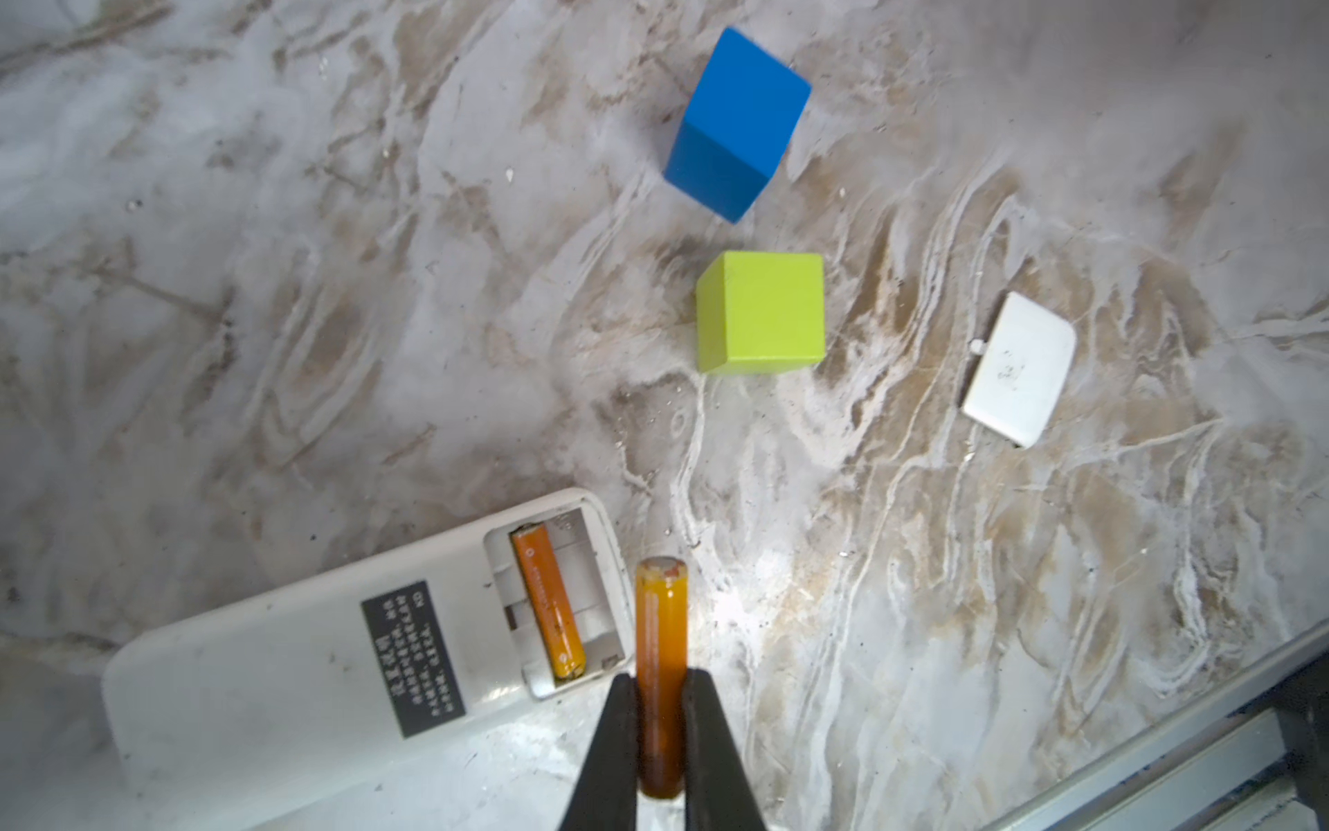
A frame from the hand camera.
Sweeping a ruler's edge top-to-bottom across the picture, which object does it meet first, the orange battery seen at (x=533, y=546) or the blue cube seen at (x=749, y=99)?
The blue cube
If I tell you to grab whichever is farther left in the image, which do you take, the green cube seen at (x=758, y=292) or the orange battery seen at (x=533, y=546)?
The orange battery
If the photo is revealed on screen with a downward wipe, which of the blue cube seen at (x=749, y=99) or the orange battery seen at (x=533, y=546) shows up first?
The blue cube
